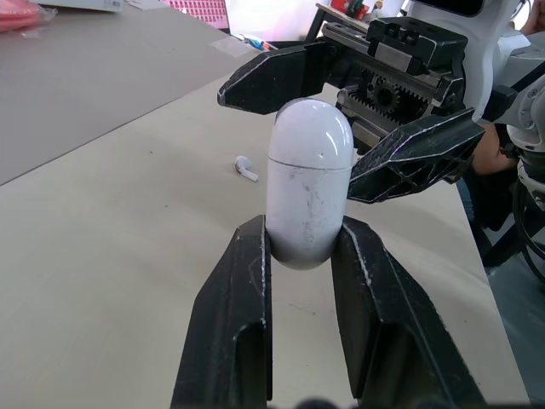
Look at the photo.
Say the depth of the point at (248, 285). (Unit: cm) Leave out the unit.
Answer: 6.7
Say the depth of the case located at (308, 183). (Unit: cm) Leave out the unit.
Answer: 8.0
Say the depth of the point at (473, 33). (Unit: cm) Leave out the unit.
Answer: 15.6
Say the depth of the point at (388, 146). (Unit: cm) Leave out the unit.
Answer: 11.0
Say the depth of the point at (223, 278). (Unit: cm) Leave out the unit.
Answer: 7.0
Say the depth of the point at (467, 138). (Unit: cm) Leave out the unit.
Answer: 12.7
